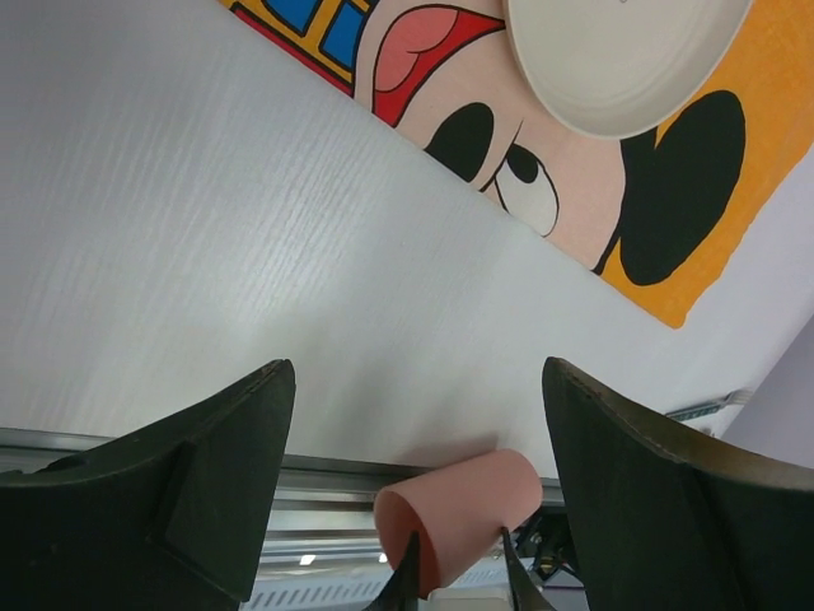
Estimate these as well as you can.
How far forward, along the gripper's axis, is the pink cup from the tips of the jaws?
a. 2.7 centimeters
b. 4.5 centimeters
b. 4.5 centimeters
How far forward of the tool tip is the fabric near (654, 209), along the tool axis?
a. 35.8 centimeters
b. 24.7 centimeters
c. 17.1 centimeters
b. 24.7 centimeters
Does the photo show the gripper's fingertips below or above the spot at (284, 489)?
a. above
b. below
a. above
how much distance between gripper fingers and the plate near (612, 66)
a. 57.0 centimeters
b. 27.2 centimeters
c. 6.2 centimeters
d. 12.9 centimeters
b. 27.2 centimeters
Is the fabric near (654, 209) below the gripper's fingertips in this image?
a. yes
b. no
b. no
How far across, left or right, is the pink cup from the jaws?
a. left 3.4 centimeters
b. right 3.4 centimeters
b. right 3.4 centimeters
